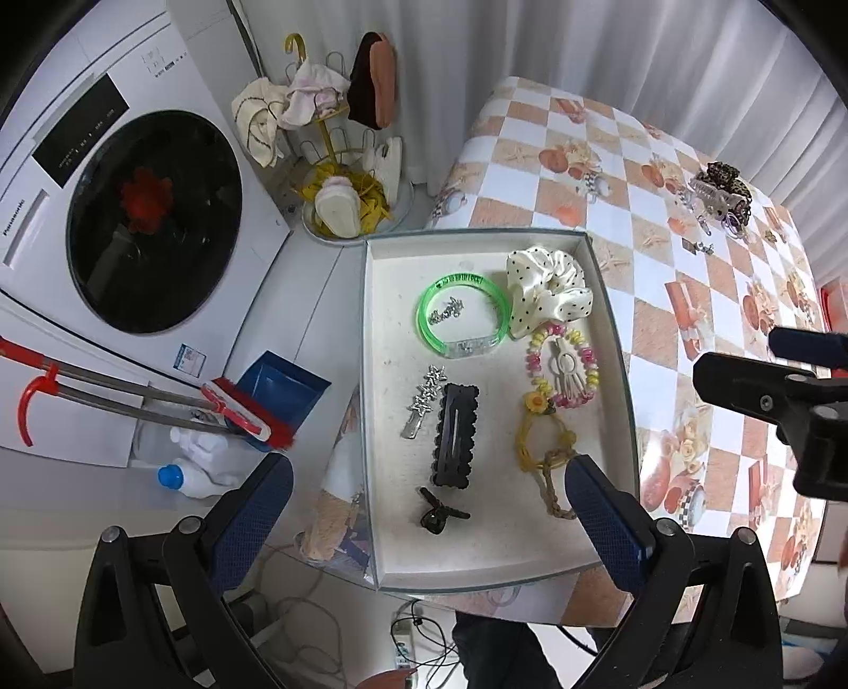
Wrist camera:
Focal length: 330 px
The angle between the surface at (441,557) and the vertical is 87°.
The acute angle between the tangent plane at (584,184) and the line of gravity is 90°.
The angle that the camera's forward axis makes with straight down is 20°.
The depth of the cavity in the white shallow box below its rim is 2.4cm.
